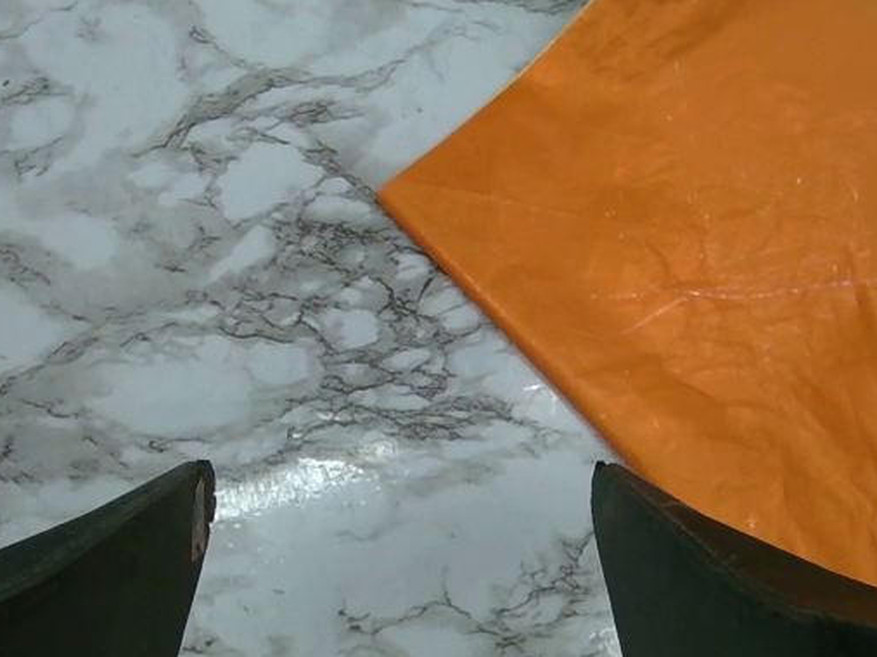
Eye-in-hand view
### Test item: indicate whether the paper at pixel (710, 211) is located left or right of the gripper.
Right.

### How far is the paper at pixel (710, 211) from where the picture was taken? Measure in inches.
Approximately 14.9 inches.

